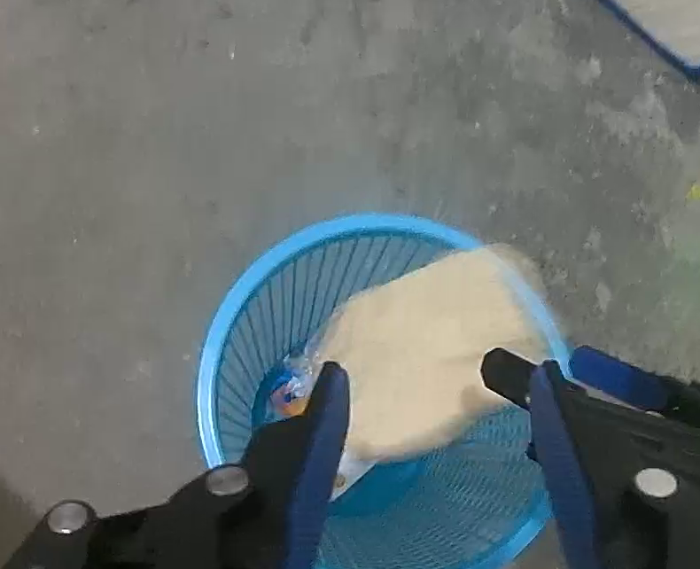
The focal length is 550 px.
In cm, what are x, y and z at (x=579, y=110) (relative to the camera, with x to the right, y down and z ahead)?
(33.8, -25.9, 73.0)

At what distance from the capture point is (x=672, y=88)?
0.809 m

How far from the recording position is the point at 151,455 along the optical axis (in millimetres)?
480

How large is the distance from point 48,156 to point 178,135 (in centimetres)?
16.1

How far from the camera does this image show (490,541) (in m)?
0.327

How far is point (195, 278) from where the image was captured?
21.40 inches

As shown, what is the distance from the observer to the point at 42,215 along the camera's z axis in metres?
0.528

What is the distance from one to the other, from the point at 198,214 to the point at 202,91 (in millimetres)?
163

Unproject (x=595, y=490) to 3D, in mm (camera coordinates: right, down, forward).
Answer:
(37, 33, 75)

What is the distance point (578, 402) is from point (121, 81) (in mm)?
653

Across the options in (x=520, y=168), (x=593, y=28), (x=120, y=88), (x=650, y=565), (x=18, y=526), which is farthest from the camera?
(x=593, y=28)

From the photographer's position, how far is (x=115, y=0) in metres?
0.631

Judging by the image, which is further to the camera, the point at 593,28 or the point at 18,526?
the point at 593,28

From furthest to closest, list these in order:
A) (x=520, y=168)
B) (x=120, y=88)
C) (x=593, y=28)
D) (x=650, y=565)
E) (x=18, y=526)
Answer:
(x=593, y=28), (x=520, y=168), (x=120, y=88), (x=18, y=526), (x=650, y=565)

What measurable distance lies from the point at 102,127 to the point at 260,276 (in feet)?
1.218

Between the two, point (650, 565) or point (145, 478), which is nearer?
point (650, 565)

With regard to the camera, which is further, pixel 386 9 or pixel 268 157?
pixel 386 9

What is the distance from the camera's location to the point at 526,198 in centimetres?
65.5

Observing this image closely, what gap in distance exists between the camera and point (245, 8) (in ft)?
2.192

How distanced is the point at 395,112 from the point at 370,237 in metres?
0.339

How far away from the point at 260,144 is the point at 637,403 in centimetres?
49.2

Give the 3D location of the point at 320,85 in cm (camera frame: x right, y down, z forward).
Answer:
(-4.2, -24.6, 65.0)

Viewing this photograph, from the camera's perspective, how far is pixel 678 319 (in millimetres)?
646
